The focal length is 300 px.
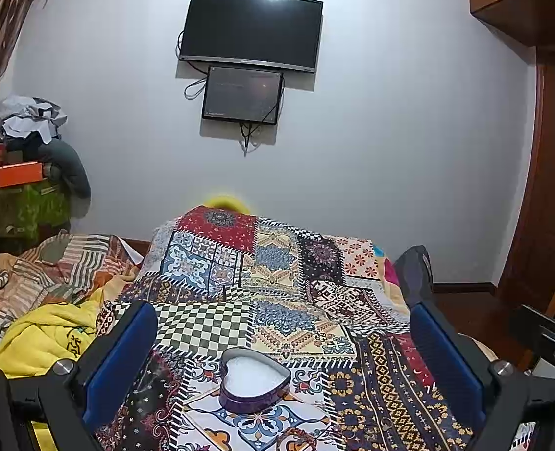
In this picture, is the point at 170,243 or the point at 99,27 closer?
the point at 170,243

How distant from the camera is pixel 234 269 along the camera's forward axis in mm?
827

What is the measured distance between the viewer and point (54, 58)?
1.30m

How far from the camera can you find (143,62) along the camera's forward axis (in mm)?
1398

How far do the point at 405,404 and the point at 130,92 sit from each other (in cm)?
180.5

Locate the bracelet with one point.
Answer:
(291, 448)

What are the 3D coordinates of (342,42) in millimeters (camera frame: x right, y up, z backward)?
(362, 1024, -1437)

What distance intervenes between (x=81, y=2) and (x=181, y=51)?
0.93 meters

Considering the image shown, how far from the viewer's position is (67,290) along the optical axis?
2.510ft

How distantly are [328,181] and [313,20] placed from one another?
0.92m

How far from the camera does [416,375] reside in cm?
40.6

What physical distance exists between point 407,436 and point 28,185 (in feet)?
5.64

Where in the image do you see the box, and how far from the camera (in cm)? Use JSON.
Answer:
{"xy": [254, 384], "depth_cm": 36.1}

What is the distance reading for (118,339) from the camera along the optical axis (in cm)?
8.2

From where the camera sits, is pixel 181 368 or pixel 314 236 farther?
pixel 314 236

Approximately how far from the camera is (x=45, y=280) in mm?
744

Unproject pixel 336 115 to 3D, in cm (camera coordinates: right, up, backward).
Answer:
(32.6, 60.7, -156.4)

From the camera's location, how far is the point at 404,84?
4.985 feet

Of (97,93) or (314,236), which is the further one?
(97,93)
